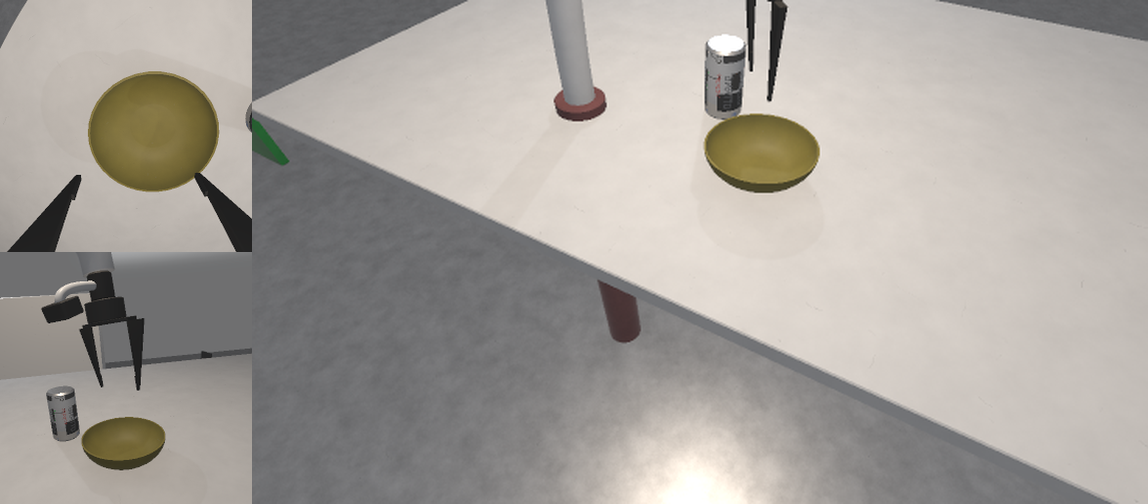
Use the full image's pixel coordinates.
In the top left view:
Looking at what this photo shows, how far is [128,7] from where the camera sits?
246 millimetres

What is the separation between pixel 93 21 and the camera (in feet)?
0.843

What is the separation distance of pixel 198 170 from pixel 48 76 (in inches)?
10.24

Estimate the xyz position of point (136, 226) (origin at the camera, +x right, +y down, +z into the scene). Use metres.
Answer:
(0.020, 0.205, 0.386)

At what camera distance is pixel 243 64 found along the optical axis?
25.7 cm

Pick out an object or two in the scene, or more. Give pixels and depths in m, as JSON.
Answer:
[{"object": "bowl", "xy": [153, 131], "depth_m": 0.303}]

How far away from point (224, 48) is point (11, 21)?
116.1cm

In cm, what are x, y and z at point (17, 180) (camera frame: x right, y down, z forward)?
(-22.5, 11.7, 37.7)

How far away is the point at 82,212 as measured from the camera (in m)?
0.386

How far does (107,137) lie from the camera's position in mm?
298

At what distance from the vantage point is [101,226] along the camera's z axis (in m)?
0.396

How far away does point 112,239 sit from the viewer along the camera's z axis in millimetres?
410

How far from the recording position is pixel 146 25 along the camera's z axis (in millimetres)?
253
